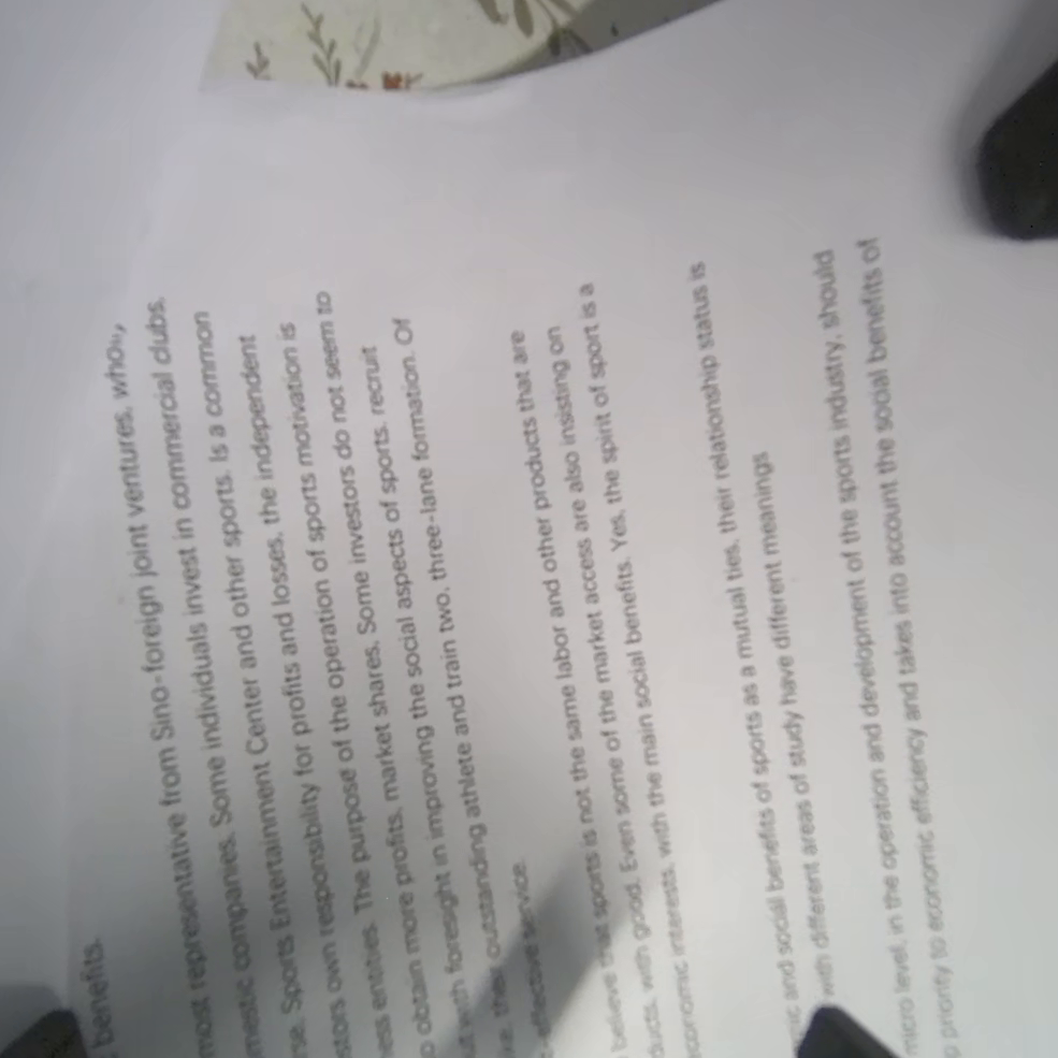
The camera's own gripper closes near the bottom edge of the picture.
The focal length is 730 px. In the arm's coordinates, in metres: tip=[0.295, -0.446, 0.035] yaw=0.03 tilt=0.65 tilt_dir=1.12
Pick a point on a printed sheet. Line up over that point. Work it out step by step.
Printed sheet: at (522, 553)
Going straight down, the gripper lands at: (388, 1000)
Gap right in the picture ≈ 0.022 m
Gap up in the picture ≈ 0.066 m
Picture right, in the arm's axes = (cos(yaw), sin(yaw)) = (cos(0.03), sin(0.03)) = (1.000, 0.030)
Picture up, in the arm's axes = (-sin(yaw), cos(yaw)) = (-0.030, 1.000)
Move = gap right · picture right + gap up · picture up = 0.022 · (1.000, 0.030) + 0.066 · (-0.030, 1.000) = (0.020, 0.067) m
Goal = tip + move = (0.295, -0.446) + (0.020, 0.067) = (0.315, -0.379) m
Distance to move = √(0.020² + 0.067²) = 0.070 m
Already lined up (within 0.02 m)? 0.070 ≥ 0.02, so no
